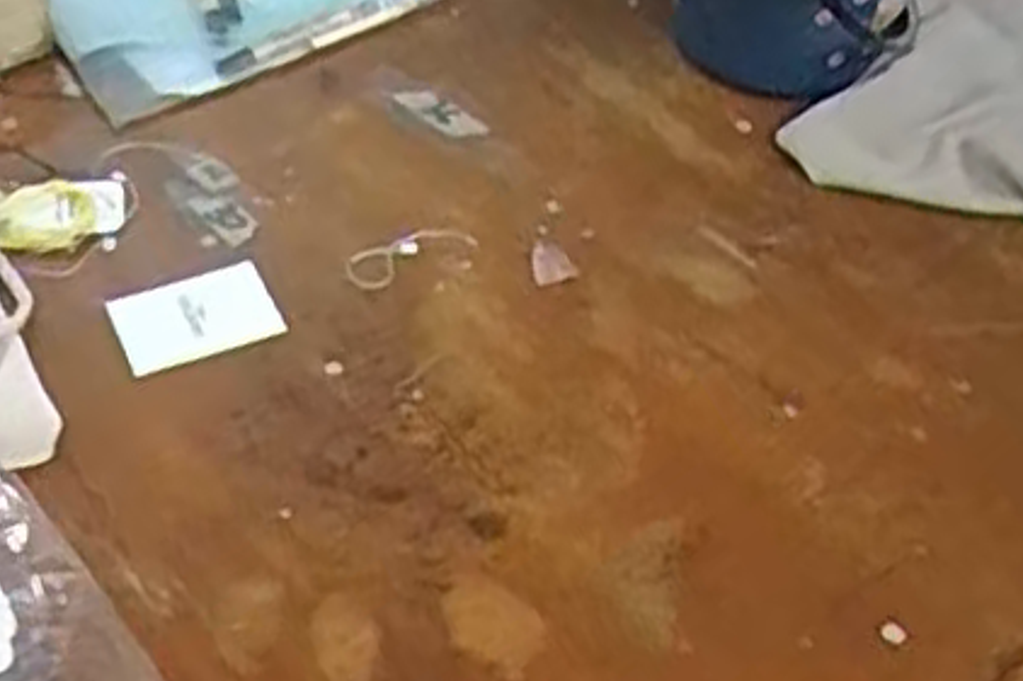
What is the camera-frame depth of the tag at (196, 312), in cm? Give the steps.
Opposite edges: (117, 340), (271, 295)
Real size across the line of sight ≈ 9.3 cm
Apparent size = √((271 - 117)² + (340 - 295)²) = 160 px
Focal length ≈ 1470 px
Distance from the camera = focal length · real size / apparent size = 1470 · 9.3 / 160 = 85.4 cm
